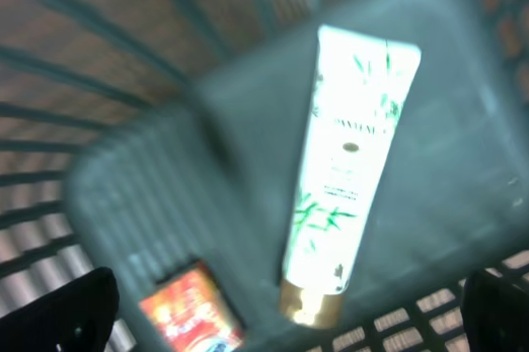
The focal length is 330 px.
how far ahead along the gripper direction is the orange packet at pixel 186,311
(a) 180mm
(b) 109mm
b
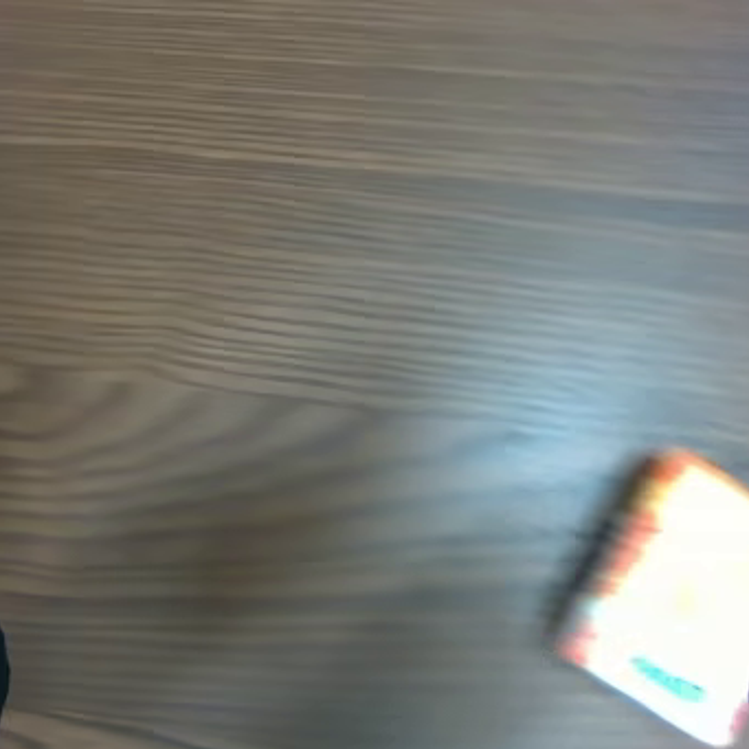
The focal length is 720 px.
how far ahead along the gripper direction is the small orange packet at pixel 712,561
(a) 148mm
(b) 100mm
b
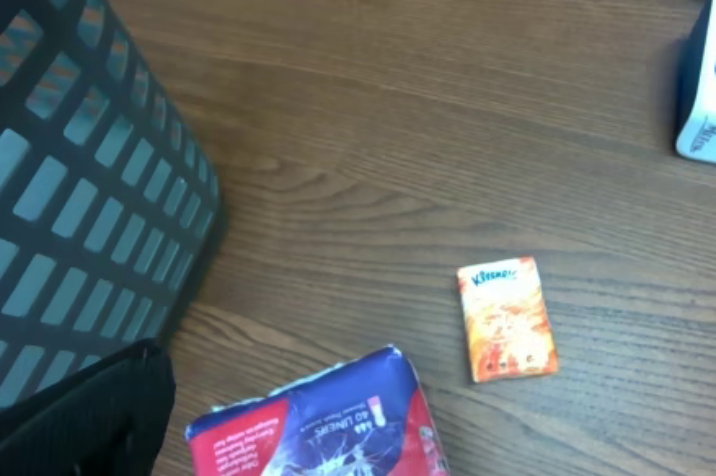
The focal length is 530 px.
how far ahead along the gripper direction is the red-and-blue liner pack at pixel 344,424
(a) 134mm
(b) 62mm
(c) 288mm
a
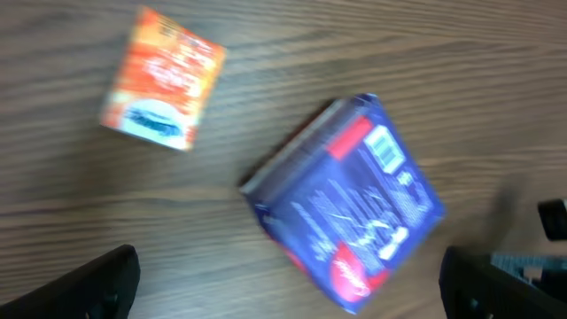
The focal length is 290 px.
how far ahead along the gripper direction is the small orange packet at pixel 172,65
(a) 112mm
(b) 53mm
a
